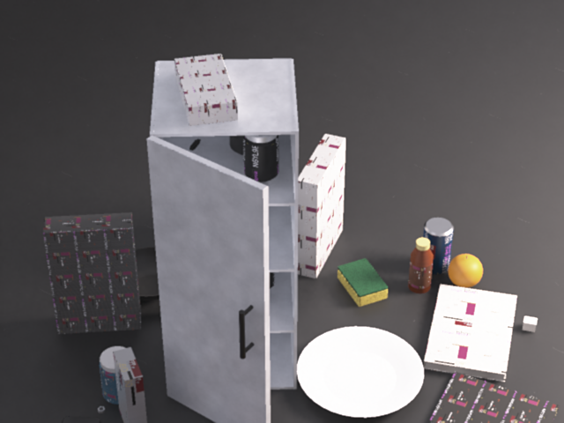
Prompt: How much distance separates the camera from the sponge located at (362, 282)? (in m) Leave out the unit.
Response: 2.91

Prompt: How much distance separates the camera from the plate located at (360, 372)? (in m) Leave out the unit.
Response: 2.74

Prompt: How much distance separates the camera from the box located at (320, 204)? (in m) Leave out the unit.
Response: 2.86

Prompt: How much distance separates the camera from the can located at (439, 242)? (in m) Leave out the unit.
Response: 2.92

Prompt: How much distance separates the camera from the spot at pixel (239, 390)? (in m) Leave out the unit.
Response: 2.52

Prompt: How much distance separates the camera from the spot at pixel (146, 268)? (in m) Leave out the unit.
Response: 2.99

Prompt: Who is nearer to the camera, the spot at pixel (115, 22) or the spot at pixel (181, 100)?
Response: spot at pixel (181, 100)

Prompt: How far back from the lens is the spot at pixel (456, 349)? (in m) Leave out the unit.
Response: 2.76

